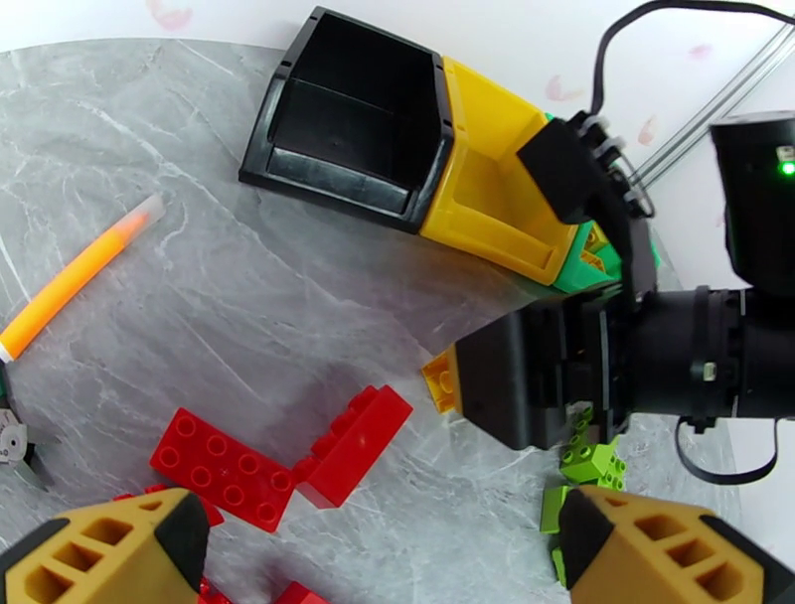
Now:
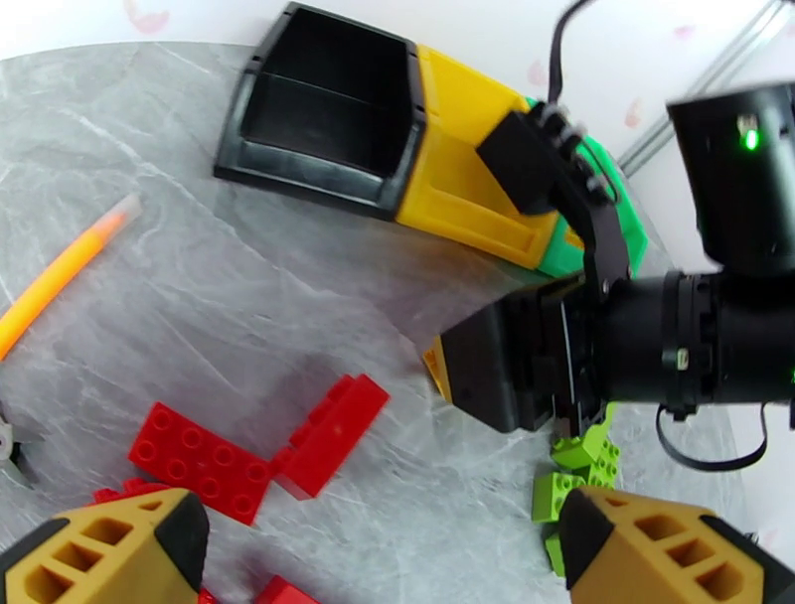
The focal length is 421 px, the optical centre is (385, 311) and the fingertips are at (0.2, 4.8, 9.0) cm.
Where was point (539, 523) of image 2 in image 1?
[546, 534]
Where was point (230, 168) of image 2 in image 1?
[256, 173]
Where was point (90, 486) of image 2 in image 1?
[108, 490]
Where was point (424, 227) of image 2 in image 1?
[446, 241]
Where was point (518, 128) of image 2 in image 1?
[561, 137]
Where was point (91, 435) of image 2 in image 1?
[110, 438]
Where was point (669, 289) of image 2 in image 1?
[699, 303]
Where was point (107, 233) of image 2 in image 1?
[129, 234]
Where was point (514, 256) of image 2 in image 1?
[530, 272]
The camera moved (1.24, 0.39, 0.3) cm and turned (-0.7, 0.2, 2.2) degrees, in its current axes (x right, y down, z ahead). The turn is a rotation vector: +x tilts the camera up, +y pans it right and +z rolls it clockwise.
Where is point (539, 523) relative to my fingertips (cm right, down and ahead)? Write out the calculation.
Match in image 1: (546, 534)
Lens distortion: too large to triangulate
Depth by eye ≈ 23.7 cm
Right of the camera ≈ 10.2 cm
Down from the camera ≈ 14.1 cm
Offset = (right, down, depth) − fingertips = (10.2, 14.1, 23.7) − (0.2, 4.8, 9.0) = (10.0, 9.3, 14.7) cm
Between the fingers? no
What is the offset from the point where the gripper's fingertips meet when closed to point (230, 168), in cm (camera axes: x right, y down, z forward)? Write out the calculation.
Match in image 1: (256, 173)
Lens distortion: too large to triangulate
Depth by eye ≈ 22.4 cm
Right of the camera ≈ -9.2 cm
Down from the camera ≈ -8.4 cm
Offset = (right, down, depth) − fingertips = (-9.2, -8.4, 22.4) − (0.2, 4.8, 9.0) = (-9.4, -13.2, 13.4) cm
Between the fingers? no
